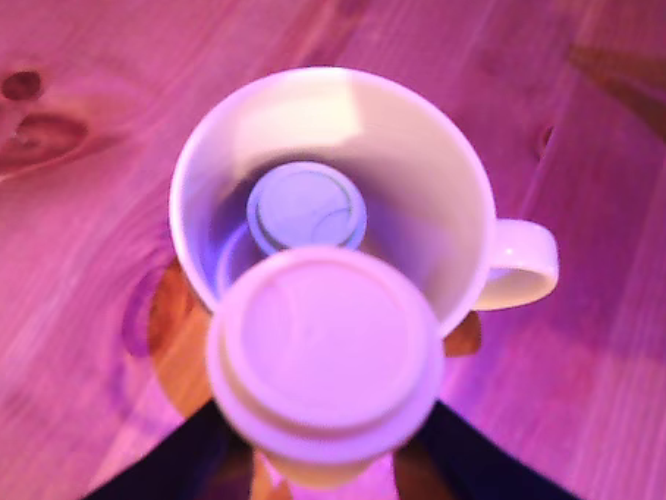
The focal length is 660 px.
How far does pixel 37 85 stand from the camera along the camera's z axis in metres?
0.25

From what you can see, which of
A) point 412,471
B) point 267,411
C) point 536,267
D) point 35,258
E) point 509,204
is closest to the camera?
point 267,411

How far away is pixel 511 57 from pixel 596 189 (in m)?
0.07

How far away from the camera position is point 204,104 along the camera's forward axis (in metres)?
0.26

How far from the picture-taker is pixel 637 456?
237mm

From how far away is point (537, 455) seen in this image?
9.10 inches

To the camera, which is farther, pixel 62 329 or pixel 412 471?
pixel 62 329

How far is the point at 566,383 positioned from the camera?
0.24 metres

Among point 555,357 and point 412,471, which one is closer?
point 412,471

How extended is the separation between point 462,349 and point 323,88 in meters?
0.11

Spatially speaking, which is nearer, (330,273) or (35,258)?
(330,273)

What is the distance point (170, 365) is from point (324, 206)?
0.08 m

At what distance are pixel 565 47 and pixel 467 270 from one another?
175 millimetres

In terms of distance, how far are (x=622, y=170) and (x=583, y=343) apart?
0.255ft

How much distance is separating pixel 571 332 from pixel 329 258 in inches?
7.07

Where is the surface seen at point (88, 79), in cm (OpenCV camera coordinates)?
(-9.6, -6.7, 25.4)

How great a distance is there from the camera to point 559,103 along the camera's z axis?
0.937 ft

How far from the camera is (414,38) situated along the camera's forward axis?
286 mm

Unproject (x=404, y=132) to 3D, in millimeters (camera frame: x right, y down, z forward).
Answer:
(20, -32, 184)

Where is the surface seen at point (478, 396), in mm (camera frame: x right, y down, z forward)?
(51, 51, 235)

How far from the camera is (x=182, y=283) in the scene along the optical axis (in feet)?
0.76

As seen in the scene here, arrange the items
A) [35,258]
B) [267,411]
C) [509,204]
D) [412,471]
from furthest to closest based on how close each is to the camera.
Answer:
[509,204], [35,258], [412,471], [267,411]

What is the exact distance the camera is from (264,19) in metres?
0.28
